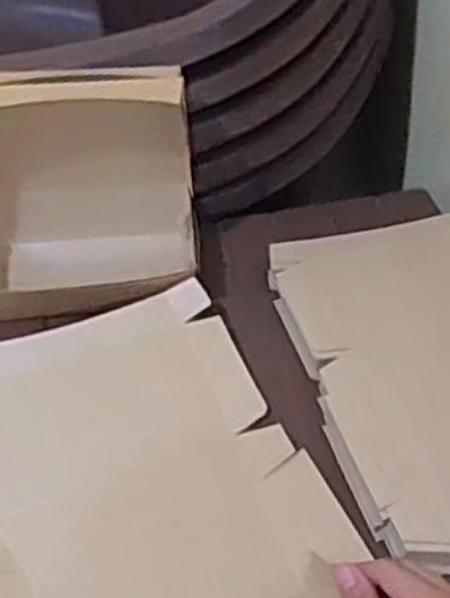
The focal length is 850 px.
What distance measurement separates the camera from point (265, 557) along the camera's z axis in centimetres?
57.6

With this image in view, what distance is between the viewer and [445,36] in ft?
2.888

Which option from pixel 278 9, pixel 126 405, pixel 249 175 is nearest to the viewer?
pixel 126 405

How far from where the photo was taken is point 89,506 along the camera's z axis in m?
0.618

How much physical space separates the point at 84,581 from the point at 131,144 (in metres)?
0.371

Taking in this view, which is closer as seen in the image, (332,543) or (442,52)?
(332,543)

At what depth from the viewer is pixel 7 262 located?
78.9 cm

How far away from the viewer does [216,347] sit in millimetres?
693

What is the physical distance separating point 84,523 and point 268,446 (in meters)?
0.141

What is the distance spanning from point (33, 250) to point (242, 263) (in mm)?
184

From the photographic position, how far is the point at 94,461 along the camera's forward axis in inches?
25.35

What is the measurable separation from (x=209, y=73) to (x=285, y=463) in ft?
1.196

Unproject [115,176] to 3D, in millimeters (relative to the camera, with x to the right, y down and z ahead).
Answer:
(-95, -107, 784)

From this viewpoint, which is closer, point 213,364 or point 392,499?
point 392,499

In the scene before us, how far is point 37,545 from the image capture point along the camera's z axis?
0.593 meters

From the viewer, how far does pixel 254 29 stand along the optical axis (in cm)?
76.9

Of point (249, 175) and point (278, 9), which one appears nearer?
point (278, 9)

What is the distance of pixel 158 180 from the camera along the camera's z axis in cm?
77.6

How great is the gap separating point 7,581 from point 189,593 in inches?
4.66

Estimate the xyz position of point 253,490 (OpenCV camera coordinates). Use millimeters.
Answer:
(21, 139, 614)

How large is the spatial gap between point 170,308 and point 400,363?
0.194m

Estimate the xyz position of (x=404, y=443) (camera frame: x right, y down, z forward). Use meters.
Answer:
(0.132, 0.107, 0.613)

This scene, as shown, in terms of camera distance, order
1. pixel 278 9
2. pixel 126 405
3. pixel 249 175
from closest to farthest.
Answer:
1. pixel 126 405
2. pixel 278 9
3. pixel 249 175
